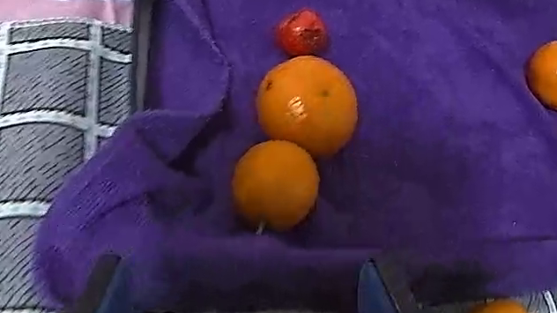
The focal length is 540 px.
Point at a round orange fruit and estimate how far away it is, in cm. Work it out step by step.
Location: (306, 101)
Endpoints: (260, 83), (356, 122)
Size in the image = √((356 − 260)² + (122 − 83)²) = 104 px
Real size ≈ 4.1 cm
Depth = focal length × real size / size in the image = 540 × 4.1 / 104 = 21.3 cm
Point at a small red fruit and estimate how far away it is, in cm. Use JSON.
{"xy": [300, 33], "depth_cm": 24.3}
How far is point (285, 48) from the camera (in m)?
0.250
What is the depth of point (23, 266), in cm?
16.4
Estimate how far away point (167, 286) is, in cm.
16.1
